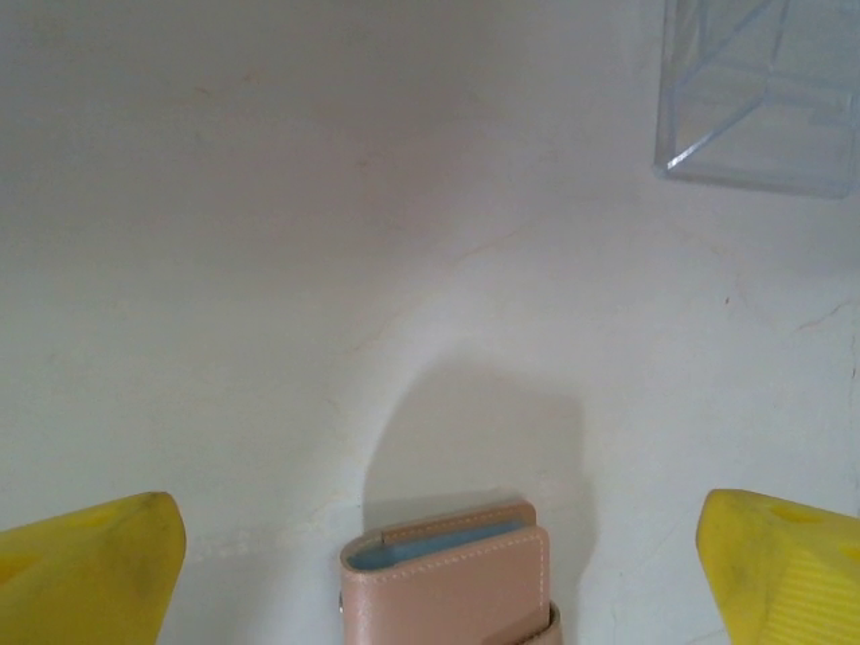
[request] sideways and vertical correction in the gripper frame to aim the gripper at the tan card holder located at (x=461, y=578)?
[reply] right: 0.8 cm; down: 8.1 cm
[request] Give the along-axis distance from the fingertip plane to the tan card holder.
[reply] 5.2 cm
